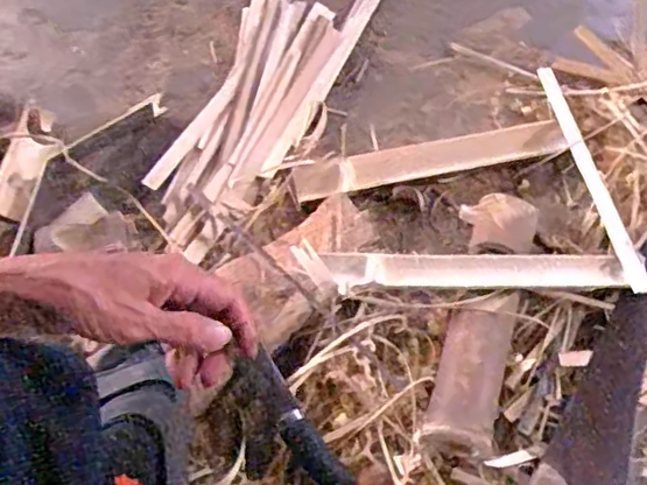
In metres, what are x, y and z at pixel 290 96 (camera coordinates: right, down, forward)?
(-0.047, -0.215, 0.985)

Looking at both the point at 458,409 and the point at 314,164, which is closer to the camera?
the point at 458,409

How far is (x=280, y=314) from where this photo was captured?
78.1cm

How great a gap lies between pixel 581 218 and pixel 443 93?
28.5cm

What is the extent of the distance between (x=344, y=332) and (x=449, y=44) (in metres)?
0.52

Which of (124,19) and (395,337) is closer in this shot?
(395,337)

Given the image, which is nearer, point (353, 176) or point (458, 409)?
point (458, 409)

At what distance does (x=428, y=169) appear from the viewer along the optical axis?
889mm

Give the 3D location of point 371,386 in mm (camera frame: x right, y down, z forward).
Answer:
(54, 160, 746)

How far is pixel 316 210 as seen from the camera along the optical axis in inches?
34.04

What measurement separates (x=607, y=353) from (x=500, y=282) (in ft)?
0.47

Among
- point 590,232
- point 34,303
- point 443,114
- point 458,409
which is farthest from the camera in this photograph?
point 443,114

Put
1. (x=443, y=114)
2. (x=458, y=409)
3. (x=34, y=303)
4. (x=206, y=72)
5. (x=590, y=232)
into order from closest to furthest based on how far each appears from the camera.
(x=34, y=303), (x=458, y=409), (x=590, y=232), (x=443, y=114), (x=206, y=72)

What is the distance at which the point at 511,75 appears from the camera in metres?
1.00

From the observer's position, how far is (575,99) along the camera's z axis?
94.0 centimetres

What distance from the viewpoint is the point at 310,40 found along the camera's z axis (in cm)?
104.2

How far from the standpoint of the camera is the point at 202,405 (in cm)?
73.0

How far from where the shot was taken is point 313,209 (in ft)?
2.88

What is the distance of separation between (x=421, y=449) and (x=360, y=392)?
3.61 inches

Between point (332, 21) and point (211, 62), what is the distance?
20.7 cm

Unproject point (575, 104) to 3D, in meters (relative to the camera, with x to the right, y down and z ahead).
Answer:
(0.362, -0.198, 0.938)

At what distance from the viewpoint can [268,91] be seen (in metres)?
0.99

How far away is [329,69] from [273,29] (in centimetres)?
12.0
